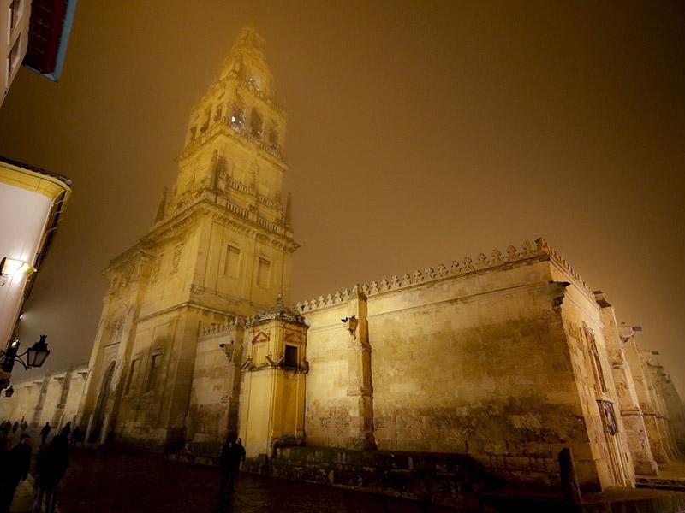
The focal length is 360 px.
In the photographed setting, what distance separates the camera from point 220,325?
20.5m

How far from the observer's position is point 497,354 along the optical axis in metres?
12.3

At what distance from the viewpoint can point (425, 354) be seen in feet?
45.8

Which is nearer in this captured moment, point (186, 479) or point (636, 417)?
point (186, 479)

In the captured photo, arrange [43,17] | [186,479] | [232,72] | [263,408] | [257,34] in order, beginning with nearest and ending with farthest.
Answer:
[43,17]
[186,479]
[263,408]
[232,72]
[257,34]

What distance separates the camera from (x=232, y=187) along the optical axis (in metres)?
27.1

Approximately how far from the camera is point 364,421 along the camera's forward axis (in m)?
14.0

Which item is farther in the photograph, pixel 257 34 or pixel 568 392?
pixel 257 34

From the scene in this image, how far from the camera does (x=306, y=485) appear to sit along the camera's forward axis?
11.5m

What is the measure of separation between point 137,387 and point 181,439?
18.5ft

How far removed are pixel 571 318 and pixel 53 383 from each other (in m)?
44.4

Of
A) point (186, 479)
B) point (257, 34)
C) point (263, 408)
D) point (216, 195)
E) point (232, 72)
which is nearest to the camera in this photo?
point (186, 479)

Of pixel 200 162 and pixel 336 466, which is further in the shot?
pixel 200 162

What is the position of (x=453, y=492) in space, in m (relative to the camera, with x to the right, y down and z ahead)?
(2.91, 6.24, 9.65)

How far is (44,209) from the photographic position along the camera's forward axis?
11.2m

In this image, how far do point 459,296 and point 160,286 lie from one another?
2035 centimetres

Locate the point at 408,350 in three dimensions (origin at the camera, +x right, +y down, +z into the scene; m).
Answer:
(2.57, 3.72, 14.43)

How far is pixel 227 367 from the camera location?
59.8 feet

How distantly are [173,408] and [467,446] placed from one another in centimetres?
1522

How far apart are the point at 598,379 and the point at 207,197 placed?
23020 millimetres

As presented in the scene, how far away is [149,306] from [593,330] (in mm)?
26016

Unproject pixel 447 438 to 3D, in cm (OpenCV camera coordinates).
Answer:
(355, 620, 1244)

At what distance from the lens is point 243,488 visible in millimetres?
10326
